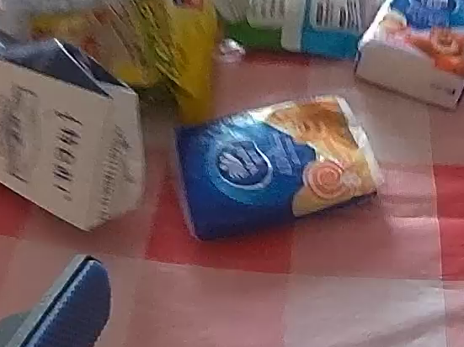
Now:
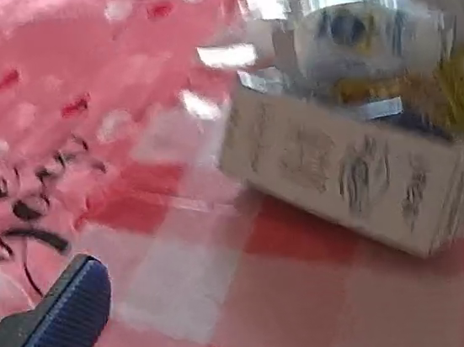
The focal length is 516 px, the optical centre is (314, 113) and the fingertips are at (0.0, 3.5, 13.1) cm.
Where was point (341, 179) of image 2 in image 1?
out of view
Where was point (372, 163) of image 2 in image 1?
[23, 117]
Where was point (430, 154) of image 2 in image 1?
[81, 106]
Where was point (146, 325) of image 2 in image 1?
out of view
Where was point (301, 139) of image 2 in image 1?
out of view
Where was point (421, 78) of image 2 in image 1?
[109, 9]
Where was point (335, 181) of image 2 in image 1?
out of view
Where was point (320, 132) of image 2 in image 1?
out of view
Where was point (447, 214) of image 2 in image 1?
[102, 182]
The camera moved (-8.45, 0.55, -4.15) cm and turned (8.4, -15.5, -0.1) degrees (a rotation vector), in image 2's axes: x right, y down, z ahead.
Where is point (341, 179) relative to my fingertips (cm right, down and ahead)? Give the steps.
Match in image 1: out of view, so can't triangulate
Depth by eye ≈ 24.1 cm
Right of the camera = (x - centre x) * depth / focal length = (341 - 314) * 24.1 / 516 = 1.3 cm
Down from the camera = (y - centre y) * depth / focal length = (179 - 113) * 24.1 / 516 = 3.1 cm
Offset = (right, down, depth) - fingertips = (1.3, 3.1, 24.1) - (0.0, 3.5, 13.1) = (1.3, -0.4, 11.0) cm
Between the fingers? no
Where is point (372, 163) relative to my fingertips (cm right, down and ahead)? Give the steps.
Match in image 1: (23, 117)
Lens distortion: too large to triangulate
Depth by eye ≈ 23.4 cm
Right of the camera = (x - centre x) * depth / focal length = (372 - 314) * 23.4 / 516 = 2.6 cm
Down from the camera = (y - centre y) * depth / focal length = (163 - 113) * 23.4 / 516 = 2.3 cm
Offset = (right, down, depth) - fingertips = (2.6, 2.3, 23.4) - (0.0, 3.5, 13.1) = (2.6, -1.2, 10.3) cm
Between the fingers? no
